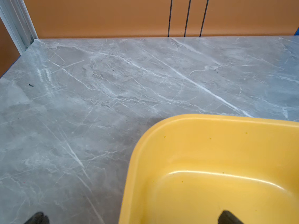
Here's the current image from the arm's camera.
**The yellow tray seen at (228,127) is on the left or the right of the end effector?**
right

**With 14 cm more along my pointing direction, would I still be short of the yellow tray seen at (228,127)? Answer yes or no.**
No

